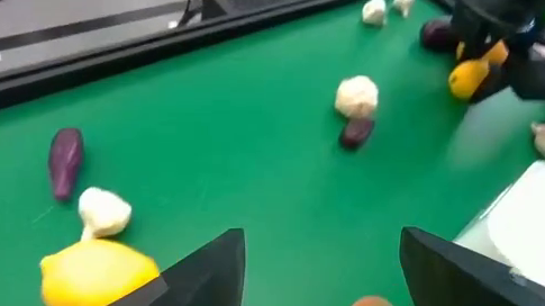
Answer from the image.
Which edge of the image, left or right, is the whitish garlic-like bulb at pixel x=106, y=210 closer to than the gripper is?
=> Left
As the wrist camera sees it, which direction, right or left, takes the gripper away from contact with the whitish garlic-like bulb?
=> Right
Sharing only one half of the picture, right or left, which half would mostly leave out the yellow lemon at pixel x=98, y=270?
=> Right
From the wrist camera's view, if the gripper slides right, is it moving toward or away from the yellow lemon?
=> Away from
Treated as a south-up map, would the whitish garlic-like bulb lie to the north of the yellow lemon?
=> No
